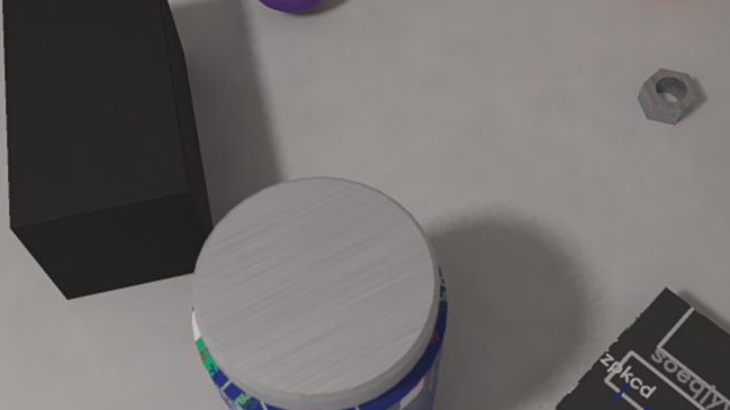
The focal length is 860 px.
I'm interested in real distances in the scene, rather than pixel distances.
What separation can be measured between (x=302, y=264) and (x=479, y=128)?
215 millimetres

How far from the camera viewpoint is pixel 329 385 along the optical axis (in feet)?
0.86

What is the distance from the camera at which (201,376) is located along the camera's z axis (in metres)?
0.40

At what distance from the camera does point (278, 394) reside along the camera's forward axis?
263mm

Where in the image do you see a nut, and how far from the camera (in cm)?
[672, 87], 47.6 cm

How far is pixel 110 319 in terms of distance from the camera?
0.42 meters

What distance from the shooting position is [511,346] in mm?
409

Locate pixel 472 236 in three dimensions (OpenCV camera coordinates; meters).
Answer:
(0.055, 0.016, 0.439)

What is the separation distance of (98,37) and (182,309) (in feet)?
0.45

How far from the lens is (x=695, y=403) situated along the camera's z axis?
1.195ft

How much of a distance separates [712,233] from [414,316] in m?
0.23

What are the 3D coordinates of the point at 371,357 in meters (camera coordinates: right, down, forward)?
(0.002, 0.048, 0.268)

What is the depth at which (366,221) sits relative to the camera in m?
0.29

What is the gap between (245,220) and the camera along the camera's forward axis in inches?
11.55

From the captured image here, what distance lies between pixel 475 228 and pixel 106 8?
0.701 feet

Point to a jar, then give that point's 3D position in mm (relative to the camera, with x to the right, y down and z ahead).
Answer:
(323, 331), at (-13, 41, 272)
